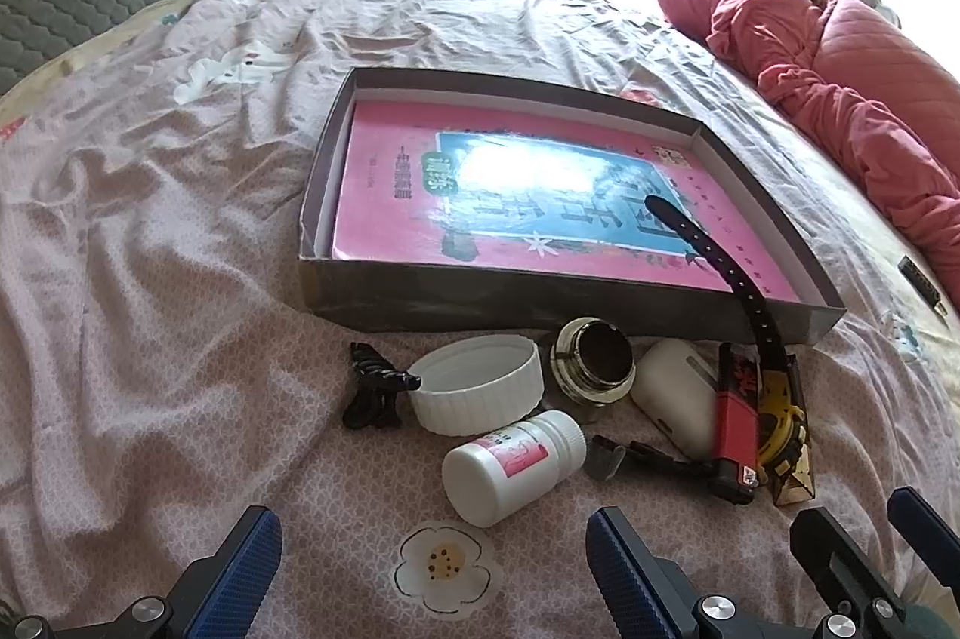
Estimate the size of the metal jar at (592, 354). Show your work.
Actual size ≈ 3.4 cm
Endpoints: (592, 318), (592, 405)
Size in the image = 405 - 318 = 87 px
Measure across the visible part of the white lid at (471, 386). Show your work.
Actual size ≈ 4.9 cm
Endpoints: (410, 399), (541, 373)
Size in the image = sqrt((541 - 410)^2 + (399 - 373)^2) = 134 px
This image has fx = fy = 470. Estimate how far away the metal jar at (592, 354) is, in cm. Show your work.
Depth = focal length * actual size / size in the image = 470 * 3.4 / 87 = 18.4 cm
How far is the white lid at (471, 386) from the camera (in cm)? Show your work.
Depth = focal length * actual size / size in the image = 470 * 4.9 / 134 = 17.2 cm
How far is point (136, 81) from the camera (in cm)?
31.0
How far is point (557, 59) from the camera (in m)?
0.42
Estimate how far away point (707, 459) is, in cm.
17.8
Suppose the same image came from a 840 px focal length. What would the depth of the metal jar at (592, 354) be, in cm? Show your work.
Depth = focal length * actual size / size in the image = 840 * 3.4 / 87 = 32.8 cm
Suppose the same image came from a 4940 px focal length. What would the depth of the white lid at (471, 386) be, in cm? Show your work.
Depth = focal length * actual size / size in the image = 4940 * 4.9 / 134 = 180.6 cm
